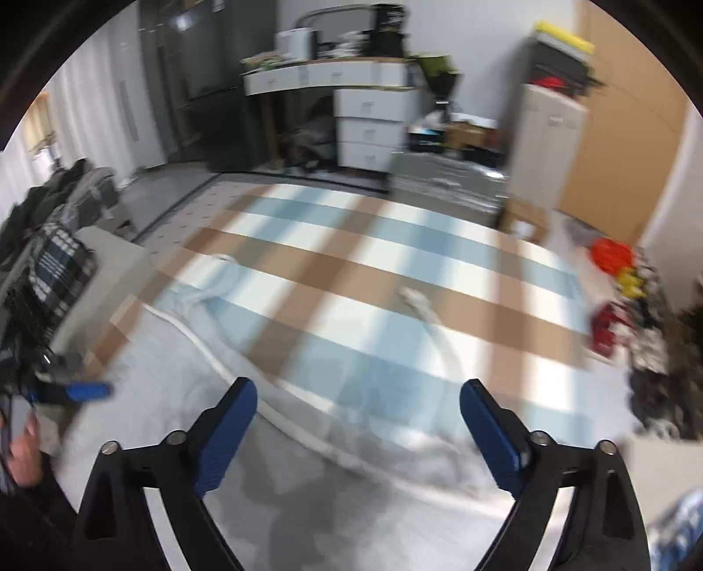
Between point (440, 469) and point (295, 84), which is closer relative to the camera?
point (440, 469)

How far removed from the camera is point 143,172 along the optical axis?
75.44 inches

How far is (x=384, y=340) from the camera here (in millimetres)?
283

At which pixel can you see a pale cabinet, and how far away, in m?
(545, 145), 0.796 m

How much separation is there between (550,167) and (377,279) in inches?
43.35

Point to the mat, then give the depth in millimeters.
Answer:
[352,272], 343 millimeters

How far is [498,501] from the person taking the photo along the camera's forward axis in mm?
169

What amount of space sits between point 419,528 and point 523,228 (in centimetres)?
112.8

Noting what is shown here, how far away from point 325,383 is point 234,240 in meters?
0.282

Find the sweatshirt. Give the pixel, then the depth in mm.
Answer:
(176,395), 229 mm

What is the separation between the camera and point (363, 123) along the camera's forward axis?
1.120 meters

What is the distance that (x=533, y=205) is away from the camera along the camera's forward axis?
1.005 meters

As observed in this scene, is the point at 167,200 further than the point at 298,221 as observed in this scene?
Yes

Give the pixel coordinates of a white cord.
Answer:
(422,308)

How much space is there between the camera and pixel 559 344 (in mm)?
270

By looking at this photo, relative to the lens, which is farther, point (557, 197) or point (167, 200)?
point (167, 200)

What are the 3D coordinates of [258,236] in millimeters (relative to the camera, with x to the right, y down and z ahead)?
(-160, -103, 397)

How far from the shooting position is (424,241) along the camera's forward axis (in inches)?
15.06

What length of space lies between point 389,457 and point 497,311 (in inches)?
8.32

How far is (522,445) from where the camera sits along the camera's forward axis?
0.065 metres

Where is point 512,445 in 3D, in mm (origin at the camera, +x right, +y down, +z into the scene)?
(47, 44, 66)
